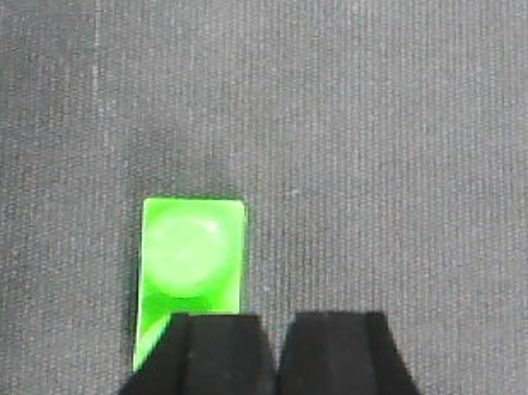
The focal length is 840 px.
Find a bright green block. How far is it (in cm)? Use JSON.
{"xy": [192, 238], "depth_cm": 24.3}
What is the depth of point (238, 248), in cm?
24.4
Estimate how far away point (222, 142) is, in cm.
29.7
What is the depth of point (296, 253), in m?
0.292
